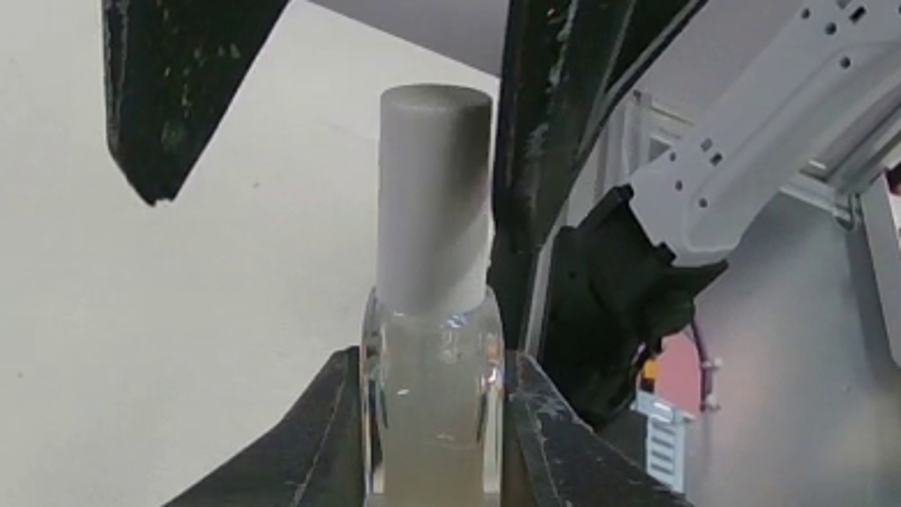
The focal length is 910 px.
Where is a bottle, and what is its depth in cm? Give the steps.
Position in the image: (432, 323)
Edge pixels: (365, 321), (498, 321)
Size in the image = 498 - 365 = 133 px
Physical size ~ 1.9 cm
Distance = focal length * physical size / size in the image = 910 * 1.9 / 133 = 13.0 cm
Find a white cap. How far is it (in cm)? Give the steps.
Position in the image: (432, 125)
Edge pixels: (431, 312), (437, 86)
Size in the image = sqrt((437 - 431)**2 + (312 - 86)**2) = 226 px
Physical size ~ 3.1 cm
Distance = focal length * physical size / size in the image = 910 * 3.1 / 226 = 12.5 cm
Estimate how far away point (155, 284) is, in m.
0.582
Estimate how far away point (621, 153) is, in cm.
80.9
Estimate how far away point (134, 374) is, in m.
0.543
